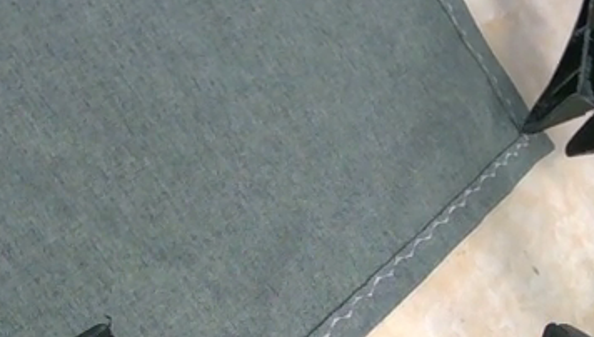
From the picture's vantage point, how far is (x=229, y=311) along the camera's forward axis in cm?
40.6

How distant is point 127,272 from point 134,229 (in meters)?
0.025

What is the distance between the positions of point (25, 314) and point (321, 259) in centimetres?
17.8

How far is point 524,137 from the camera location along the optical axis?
59.3 cm

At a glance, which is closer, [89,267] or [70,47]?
[89,267]

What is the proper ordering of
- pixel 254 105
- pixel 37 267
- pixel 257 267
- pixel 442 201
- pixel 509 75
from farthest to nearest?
pixel 509 75 > pixel 442 201 > pixel 254 105 > pixel 257 267 > pixel 37 267

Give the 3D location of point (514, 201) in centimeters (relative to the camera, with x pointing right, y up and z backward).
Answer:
(17.1, -2.6, -56.1)

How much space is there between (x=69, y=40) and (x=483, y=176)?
1.021 ft

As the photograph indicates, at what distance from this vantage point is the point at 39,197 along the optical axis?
374mm

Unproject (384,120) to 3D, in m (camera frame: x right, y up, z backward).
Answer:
(0.062, 0.033, -0.517)

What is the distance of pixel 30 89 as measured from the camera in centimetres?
39.3

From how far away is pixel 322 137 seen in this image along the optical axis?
484 mm

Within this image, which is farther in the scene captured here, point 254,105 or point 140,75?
point 254,105

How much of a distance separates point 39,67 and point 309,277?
19.3 cm

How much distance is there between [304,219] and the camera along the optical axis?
0.453 metres

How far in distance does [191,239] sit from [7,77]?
127 mm

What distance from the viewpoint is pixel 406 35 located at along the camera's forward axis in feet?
1.833

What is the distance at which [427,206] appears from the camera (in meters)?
0.512

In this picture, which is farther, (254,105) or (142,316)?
(254,105)

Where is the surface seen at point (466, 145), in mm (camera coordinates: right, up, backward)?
(130, 17, -554)

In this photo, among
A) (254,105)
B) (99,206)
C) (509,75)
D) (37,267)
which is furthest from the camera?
(509,75)

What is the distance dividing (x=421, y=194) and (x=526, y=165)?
0.121 meters

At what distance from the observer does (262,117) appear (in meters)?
0.463
